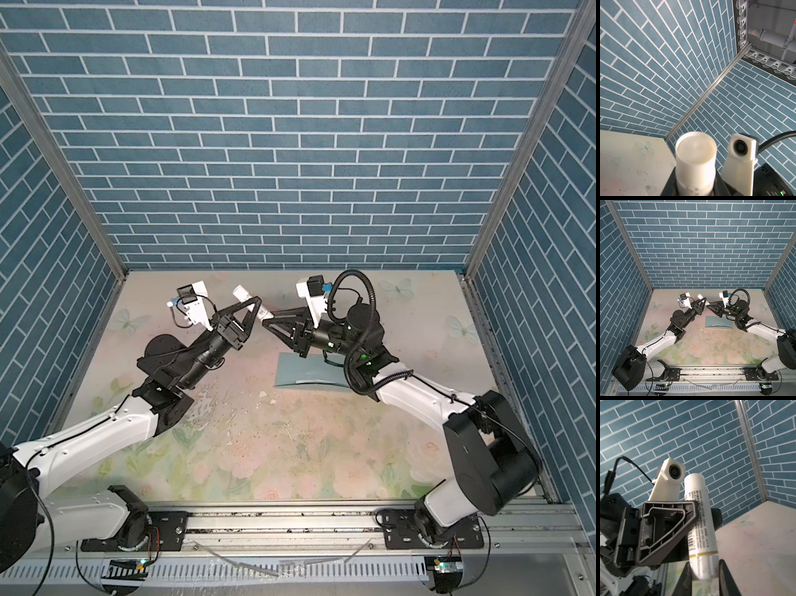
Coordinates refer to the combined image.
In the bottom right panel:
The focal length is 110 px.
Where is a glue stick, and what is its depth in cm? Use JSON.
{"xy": [700, 518], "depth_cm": 9.6}
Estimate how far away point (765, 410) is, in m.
0.504
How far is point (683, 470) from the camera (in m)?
0.182
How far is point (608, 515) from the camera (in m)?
0.177
